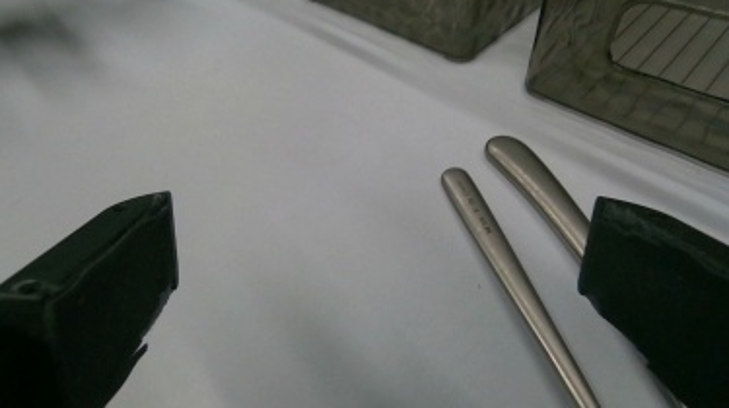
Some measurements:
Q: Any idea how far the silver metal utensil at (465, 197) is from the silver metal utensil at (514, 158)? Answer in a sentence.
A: distance from the silver metal utensil at (465, 197) to the silver metal utensil at (514, 158) is roughly 3.1 cm
